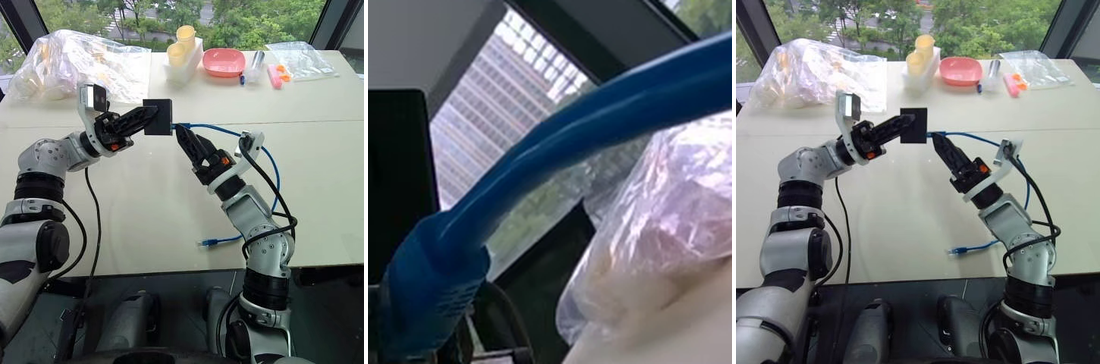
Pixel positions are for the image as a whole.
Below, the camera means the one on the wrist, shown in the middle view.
Q1. Pixel (389, 124) is it farther from camera than pixel (644, 87)?
a: No b: Yes
A1. b: Yes

Q2. If you measured straight from pixel (643, 276) to pixel (644, 87) with a ruler, what would you get?
a: 50 inches b: 20 inches c: 13 inches d: 32 inches
A2. b: 20 inches

Q3. How far from the camera would you say pixel (607, 256) is?
a: 35 inches b: 25 inches
A3. b: 25 inches

Q4. How far away does pixel (622, 312) sit from the point where this was shot?
a: 24 inches b: 13 inches c: 45 inches
A4. a: 24 inches

Q5. Which is nearer to the camera, would you say: pixel (376, 164) or pixel (643, 276)?
a: pixel (376, 164) b: pixel (643, 276)
A5. a: pixel (376, 164)

Q6. Check: pixel (393, 121) nearer than 9 inches to camera?
a: Yes b: No
A6. a: Yes

Q7. Measure the straight-line distance from pixel (622, 312) to pixel (393, 121).
a: 37 inches b: 19 inches c: 9 inches d: 5 inches
A7. b: 19 inches

Q8. So how far is pixel (389, 124) from pixel (607, 256)?
a: 4 inches b: 2 inches c: 19 inches d: 9 inches
A8. c: 19 inches

